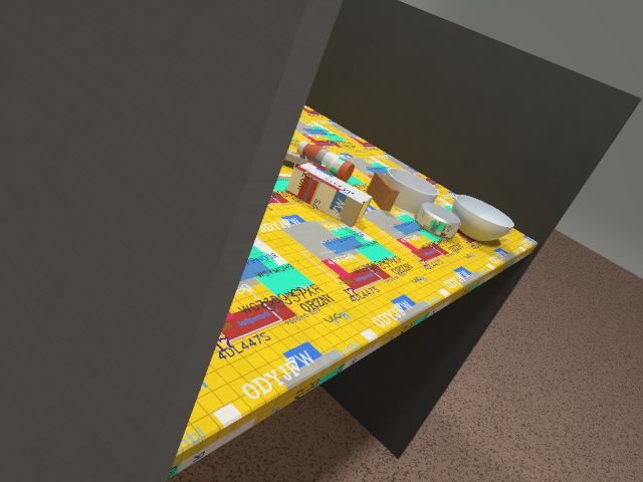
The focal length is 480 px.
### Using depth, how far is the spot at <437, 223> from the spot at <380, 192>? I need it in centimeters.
12.5 cm

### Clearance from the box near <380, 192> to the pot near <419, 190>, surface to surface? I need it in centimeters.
1.4 cm

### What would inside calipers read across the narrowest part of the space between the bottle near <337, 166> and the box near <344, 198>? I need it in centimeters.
11.3 cm

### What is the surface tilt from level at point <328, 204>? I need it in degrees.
90°

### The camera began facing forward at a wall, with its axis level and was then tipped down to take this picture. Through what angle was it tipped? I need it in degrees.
25°

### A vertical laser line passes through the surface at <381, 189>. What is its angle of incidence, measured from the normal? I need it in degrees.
89°

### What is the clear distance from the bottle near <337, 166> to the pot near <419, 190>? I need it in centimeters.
6.9 cm

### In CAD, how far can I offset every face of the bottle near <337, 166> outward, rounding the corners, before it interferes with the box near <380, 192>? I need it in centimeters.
4.3 cm

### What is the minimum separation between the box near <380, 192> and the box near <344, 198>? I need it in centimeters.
9.7 cm

